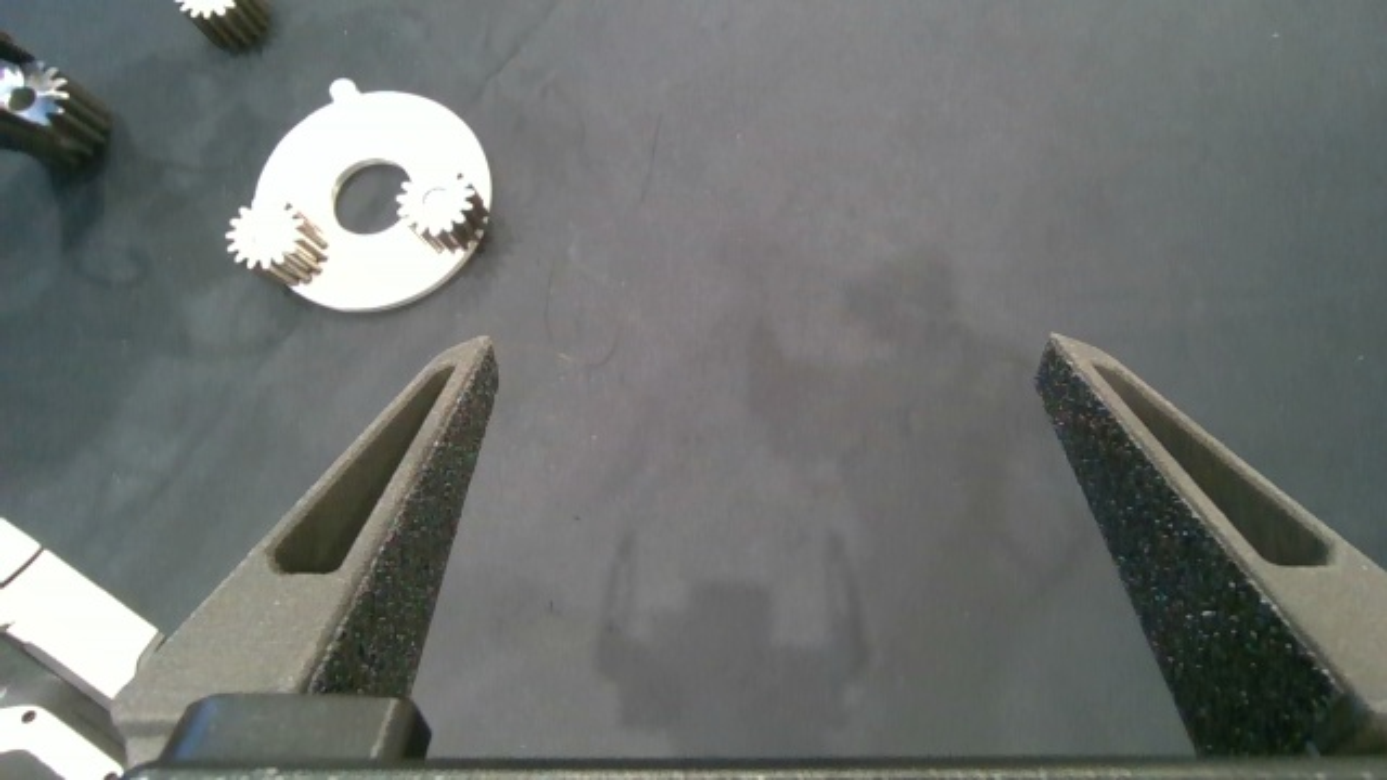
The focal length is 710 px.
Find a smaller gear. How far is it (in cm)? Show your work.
Location: (276, 245)
Edge pixels: (261, 274), (294, 208)
Size in the image = √((294 - 261)² + (274 - 208)²) = 74 px
Actual size ≈ 4.0 cm
Depth = focal length · actual size / size in the image = 710 · 4.0 / 74 = 38.4 cm
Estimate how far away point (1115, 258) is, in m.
0.39
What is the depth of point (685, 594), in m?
0.36
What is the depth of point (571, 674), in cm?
35.2
